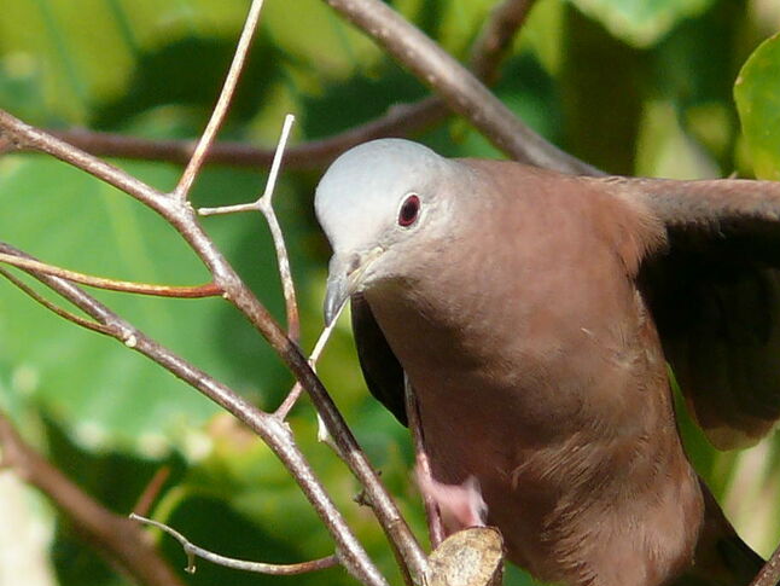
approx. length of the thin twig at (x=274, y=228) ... 3.5 cm
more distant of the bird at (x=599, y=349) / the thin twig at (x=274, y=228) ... the bird
